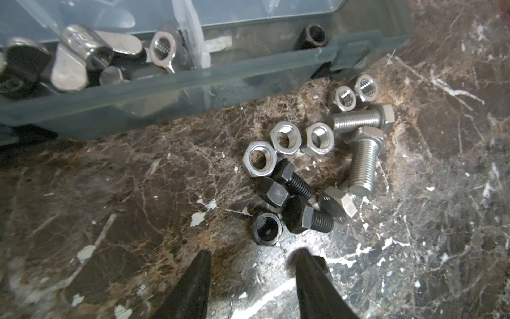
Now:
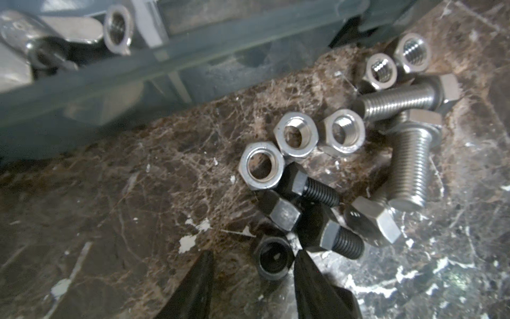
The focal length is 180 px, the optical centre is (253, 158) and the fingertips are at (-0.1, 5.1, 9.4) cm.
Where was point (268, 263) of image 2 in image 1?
[262, 235]
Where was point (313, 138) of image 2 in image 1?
[298, 142]
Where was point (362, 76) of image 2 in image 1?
[333, 100]
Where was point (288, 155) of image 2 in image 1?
[280, 152]
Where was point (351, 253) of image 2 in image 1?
[325, 227]
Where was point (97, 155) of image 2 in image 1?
[127, 142]
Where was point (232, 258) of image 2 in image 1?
[233, 232]
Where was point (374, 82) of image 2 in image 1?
[340, 105]
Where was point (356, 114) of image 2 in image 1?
[328, 126]
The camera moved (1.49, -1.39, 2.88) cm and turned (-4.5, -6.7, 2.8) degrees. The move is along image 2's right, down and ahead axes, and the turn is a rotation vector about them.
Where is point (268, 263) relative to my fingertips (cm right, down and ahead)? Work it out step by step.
In image 1: (262, 235)
Lens distortion: small
Corrected for the turn = (262, 235) rotated by (4.5, 6.7, -2.8) degrees = (286, 219)
Shift in y = 219 - 263 = -44 px
Pixels from centre = 219 - 158 = 61 px
Depth = (focal length * move down - pixels from centre * move ahead) / shift = (180 * (-1.39) - 61 * 2.88) / (-44) = (-250.2 - 175.68) / (-44) = -425.88 / (-44) = 9.7 cm
Right of the camera ≈ 0.8 cm
Down from the camera ≈ 5.3 cm
From the fingertips = (right, down, depth) - fingertips = (0.8, 5.3, 9.7) - (-0.1, 5.1, 9.4) = (0.9, 0.2, 0.3) cm
Would the fingertips close on that exact spot? yes
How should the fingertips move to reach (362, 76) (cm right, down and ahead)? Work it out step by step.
In image 1: (333, 100)
Lens distortion: small
Corrected for the turn = (333, 100) rotated by (4.5, 6.7, -2.8) degrees = (359, 75)
Shift in x = 359 - 362 = -3 px, too small to triangulate
Depth by eye ≈ 11.0 cm
Right of the camera ≈ 6.7 cm
Down from the camera ≈ -4.8 cm
From the fingertips = (right, down, depth) - fingertips = (6.7, -4.8, 11.0) - (-0.1, 5.1, 9.4) = (6.8, -9.9, 1.6) cm
Would the fingertips close on that exact spot? no
